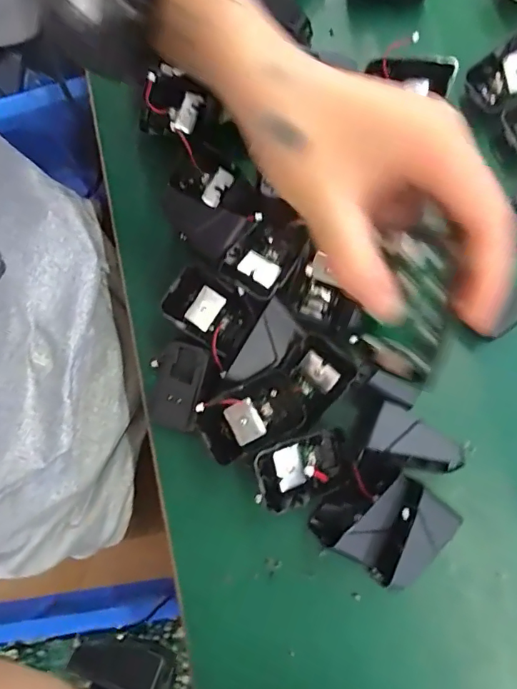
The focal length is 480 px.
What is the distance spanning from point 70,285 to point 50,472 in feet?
0.50

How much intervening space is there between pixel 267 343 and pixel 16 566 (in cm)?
33.9

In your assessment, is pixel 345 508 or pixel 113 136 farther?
pixel 113 136

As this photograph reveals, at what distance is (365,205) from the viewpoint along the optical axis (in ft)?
0.63

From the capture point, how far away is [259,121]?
0.640ft

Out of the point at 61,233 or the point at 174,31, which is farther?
the point at 61,233

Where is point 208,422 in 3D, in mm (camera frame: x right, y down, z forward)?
(-33, 52, 323)

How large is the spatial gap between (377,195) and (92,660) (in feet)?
1.15

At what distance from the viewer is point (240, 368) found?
12.97 inches

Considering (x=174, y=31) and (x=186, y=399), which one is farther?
(x=186, y=399)

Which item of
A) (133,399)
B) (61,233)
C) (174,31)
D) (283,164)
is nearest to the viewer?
(283,164)

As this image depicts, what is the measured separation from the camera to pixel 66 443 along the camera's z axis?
1.220ft

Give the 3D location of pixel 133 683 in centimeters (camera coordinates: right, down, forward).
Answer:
(-8.1, 22.0, 31.2)

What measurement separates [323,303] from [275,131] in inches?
6.98

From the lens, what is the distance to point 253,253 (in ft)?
1.20

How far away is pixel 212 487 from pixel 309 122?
26.4cm

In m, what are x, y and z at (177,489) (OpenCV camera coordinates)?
(-0.062, 0.111, 0.370)

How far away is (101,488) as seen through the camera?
434 mm

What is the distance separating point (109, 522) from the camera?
1.461ft

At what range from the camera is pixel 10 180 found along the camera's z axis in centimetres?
33.5

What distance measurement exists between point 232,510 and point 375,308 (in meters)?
0.22

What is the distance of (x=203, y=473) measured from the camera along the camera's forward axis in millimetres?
360

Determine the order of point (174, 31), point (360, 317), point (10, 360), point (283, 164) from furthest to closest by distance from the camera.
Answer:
point (10, 360) → point (360, 317) → point (174, 31) → point (283, 164)
